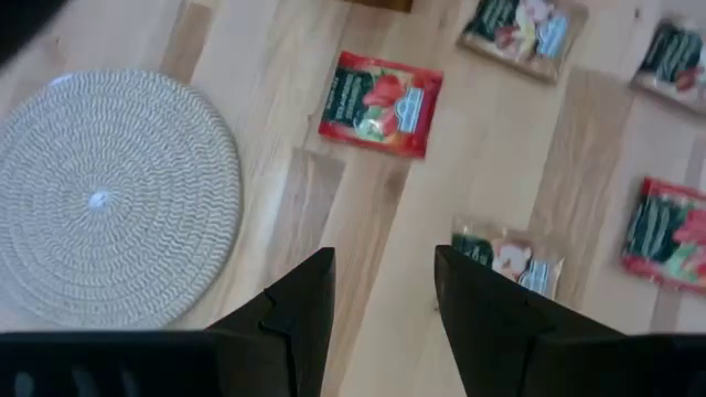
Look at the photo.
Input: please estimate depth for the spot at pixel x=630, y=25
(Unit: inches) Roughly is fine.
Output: 10 inches
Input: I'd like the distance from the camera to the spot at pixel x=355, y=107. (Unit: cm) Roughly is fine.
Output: 25 centimeters
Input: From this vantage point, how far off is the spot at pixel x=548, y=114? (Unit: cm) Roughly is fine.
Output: 25 centimeters
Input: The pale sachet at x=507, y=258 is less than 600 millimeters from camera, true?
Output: yes
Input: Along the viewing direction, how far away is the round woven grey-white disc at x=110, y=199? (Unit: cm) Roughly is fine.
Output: 25 centimeters
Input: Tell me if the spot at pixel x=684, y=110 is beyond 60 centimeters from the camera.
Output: no
